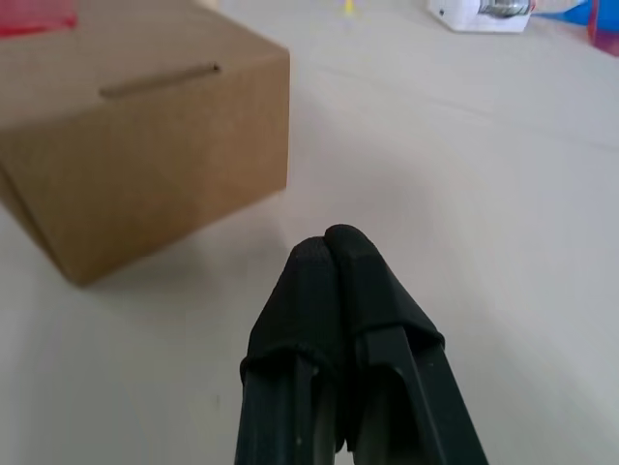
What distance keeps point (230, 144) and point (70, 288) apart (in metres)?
0.08

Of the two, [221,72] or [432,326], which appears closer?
[432,326]

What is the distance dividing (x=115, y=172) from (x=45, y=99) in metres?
0.03

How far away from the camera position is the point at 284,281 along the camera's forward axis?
7.2cm

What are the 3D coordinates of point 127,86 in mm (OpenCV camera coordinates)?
(-53, -43, 116)

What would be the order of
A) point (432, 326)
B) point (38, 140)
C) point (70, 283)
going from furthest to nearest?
point (70, 283) > point (38, 140) > point (432, 326)

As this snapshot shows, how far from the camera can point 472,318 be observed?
0.14 m

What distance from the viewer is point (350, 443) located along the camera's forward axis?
0.07 meters

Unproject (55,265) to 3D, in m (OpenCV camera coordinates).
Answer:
(-0.088, 0.013, 0.136)

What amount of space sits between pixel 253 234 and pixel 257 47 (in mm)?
75

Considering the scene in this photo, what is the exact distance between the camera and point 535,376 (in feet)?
0.44

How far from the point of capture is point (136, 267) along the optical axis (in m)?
0.15

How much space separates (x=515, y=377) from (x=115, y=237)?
15.2cm

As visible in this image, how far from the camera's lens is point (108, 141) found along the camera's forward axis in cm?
11.6

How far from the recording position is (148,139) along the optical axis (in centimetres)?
12.4

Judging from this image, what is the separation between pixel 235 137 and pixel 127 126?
41 mm

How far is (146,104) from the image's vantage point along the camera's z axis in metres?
0.12

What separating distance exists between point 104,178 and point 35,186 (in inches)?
0.75

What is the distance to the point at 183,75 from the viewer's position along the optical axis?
124 millimetres

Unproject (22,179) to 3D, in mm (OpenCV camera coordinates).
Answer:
(-79, -14, 107)

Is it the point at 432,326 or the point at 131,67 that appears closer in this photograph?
the point at 432,326

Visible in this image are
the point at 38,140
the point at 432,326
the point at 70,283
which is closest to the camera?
the point at 432,326

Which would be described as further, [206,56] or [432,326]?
[206,56]
